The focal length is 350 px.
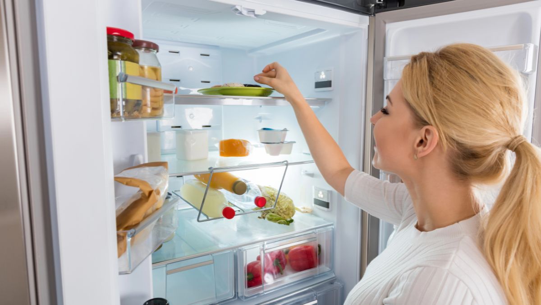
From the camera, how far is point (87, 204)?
463 millimetres

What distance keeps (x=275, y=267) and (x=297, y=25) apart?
0.96m

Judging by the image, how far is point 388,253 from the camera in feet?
3.01

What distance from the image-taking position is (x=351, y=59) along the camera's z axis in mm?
1321

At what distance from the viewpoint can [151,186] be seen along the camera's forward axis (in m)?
0.68

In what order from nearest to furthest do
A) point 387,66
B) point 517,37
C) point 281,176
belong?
1. point 517,37
2. point 387,66
3. point 281,176

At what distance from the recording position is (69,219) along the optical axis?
17.8 inches

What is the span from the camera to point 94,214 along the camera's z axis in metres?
0.47

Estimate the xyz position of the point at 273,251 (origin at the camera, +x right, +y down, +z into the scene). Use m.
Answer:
(0.01, 0.39, 1.39)

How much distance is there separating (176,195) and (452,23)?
1181mm

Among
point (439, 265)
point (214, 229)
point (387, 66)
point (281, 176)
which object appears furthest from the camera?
point (281, 176)

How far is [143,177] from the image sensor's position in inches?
27.8

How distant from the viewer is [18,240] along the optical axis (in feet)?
1.49

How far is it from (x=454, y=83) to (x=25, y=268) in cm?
84

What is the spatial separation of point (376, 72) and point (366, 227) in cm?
59

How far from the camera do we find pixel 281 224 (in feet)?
4.95

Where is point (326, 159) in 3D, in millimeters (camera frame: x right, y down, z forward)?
(193, 23, 1202)

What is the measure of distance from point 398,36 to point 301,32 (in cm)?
38

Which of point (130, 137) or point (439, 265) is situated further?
point (130, 137)

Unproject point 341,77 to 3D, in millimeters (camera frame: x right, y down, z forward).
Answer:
(280, -297, 1379)

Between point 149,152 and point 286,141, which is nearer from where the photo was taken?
point 149,152

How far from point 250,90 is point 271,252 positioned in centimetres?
66

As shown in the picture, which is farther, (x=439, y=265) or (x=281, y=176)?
(x=281, y=176)
